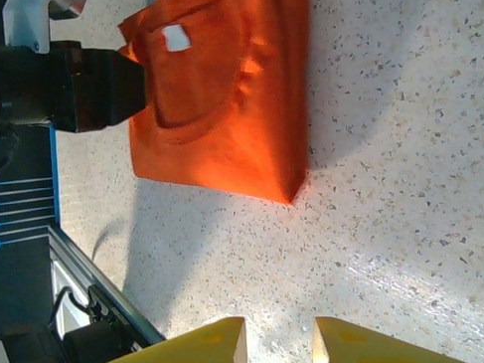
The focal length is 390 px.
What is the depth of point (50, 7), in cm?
28.5
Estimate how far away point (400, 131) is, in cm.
20.6
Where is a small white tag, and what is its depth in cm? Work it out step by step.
Pixel: (178, 41)
Endpoints: (173, 25), (180, 50)
Size in the image = sqrt((180 - 173)^2 + (50 - 25)^2) = 26 px
Actual size: about 1.9 cm
Distance from the camera = focal length * actual size / size in the image = 390 * 1.9 / 26 = 28.5 cm
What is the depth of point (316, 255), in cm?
26.0
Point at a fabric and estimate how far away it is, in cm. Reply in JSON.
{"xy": [223, 123], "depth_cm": 26.3}
